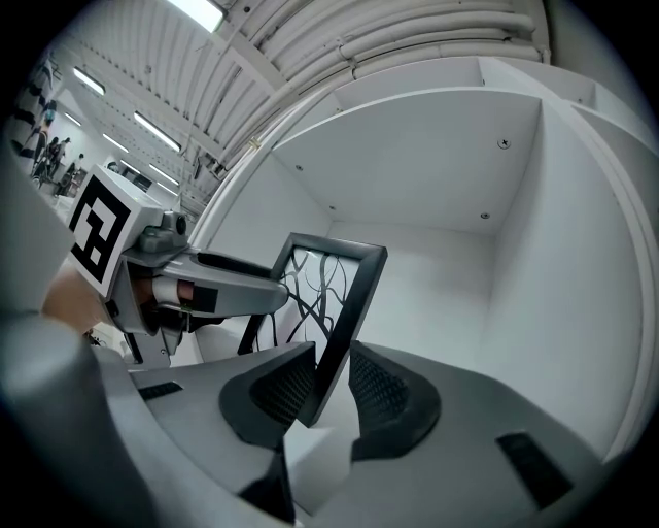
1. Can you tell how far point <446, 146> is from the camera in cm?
Approximately 12.5 cm
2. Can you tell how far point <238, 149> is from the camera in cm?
Approximately 153.2 cm
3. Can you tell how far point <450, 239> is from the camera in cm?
Approximately 24.4 cm
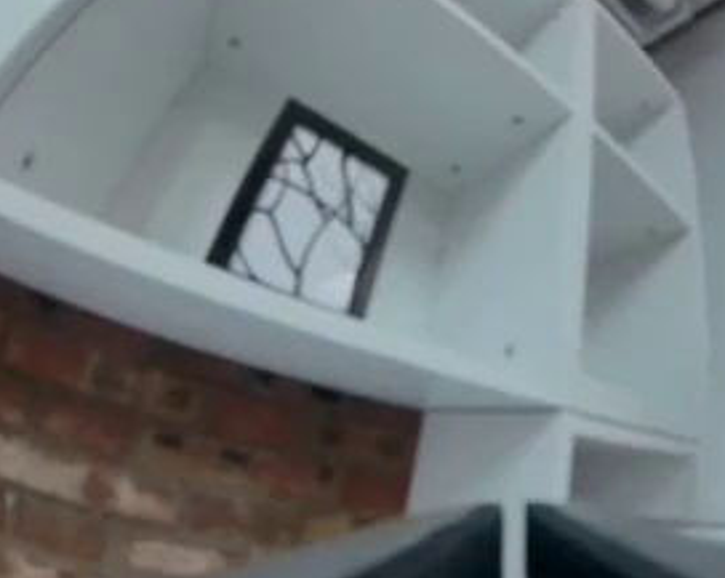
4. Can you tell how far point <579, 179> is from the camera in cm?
Approximately 35.0 cm
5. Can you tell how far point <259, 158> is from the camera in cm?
Approximately 28.2 cm
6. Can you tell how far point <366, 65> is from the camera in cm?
Approximately 41.6 cm
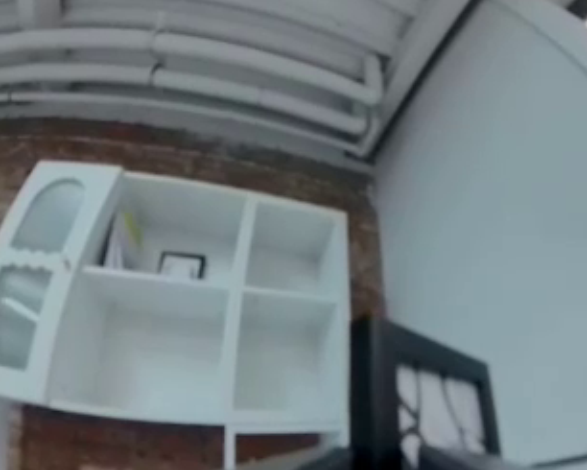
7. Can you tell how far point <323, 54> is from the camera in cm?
Approximately 138.9 cm
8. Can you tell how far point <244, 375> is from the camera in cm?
Approximately 79.4 cm
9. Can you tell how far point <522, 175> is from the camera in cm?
Approximately 63.0 cm
